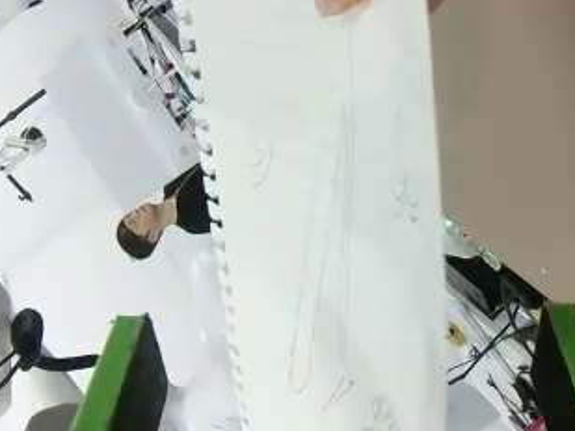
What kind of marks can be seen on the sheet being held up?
Faint pencil-like lines
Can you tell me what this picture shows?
A hand holds up a spiral-bound sheet with faint line drawings in front of green-and-black gripper jaws, with a person in a dark top and a cluttered white workspace behind it.
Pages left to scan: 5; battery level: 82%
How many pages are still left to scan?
There are 5 pages left to scan.
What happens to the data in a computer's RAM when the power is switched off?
It is normally lost, because RAM only holds data while it has power.
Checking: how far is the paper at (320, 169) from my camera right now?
17.1 cm
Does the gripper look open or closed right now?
Open
